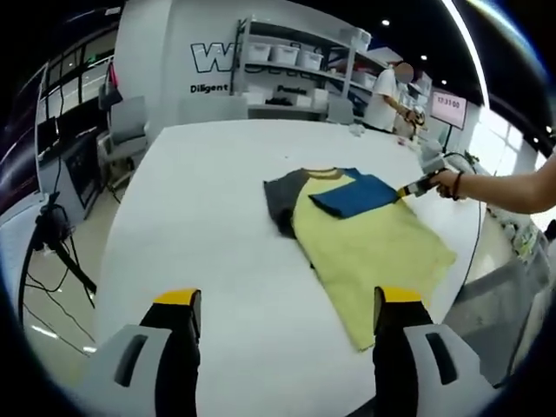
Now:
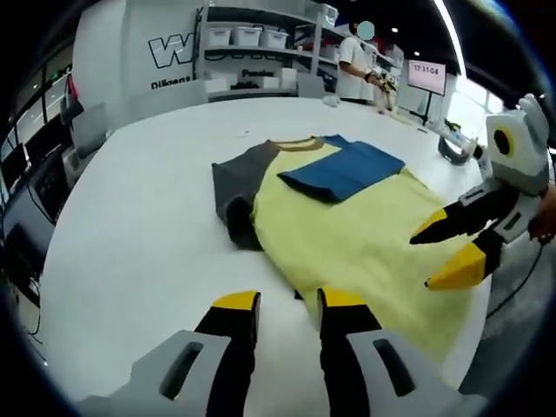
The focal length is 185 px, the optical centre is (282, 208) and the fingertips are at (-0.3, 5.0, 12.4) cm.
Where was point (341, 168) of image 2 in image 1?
[351, 195]
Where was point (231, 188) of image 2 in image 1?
[278, 200]
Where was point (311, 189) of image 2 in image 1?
[328, 208]
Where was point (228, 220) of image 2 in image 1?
[278, 222]
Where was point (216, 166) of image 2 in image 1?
[267, 183]
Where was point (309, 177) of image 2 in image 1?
[328, 199]
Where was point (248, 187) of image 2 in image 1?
[290, 201]
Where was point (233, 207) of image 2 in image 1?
[281, 214]
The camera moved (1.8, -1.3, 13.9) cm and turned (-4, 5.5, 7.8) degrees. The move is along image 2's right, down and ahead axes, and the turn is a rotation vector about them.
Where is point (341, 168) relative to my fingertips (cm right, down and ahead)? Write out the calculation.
Same point in image 1: (351, 195)
Lens distortion: too large to triangulate
Estimated depth ≈ 29.6 cm
Right of the camera ≈ 10.1 cm
Down from the camera ≈ -6.7 cm
From the fingertips = (right, down, depth) − fingertips = (10.1, -6.7, 29.6) − (-0.3, 5.0, 12.4) = (10.4, -11.7, 17.2) cm
Is that point where the fingertips would close? no
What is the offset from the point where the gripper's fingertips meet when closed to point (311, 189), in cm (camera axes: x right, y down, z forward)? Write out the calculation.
Same point in image 1: (328, 208)
Lens distortion: small
With the camera's turn undone = (328, 208) rotated by (4, -5.5, -7.8) degrees = (308, 190)
Disparity in x = 308 − 311 = -3 px, too small to triangulate
Estimated depth ≈ 23.7 cm
Right of the camera = (x − centre x) × depth / focal length = (311 − 282) × 23.7 / 185 = 3.7 cm
Down from the camera = (y − centre y) × depth / focal length = (189 − 208) × 23.7 / 185 = -2.4 cm
From the fingertips = (right, down, depth) − fingertips = (3.7, -2.4, 23.7) − (-0.3, 5.0, 12.4) = (4.0, -7.4, 11.3) cm
Is that point where the fingertips would close? no
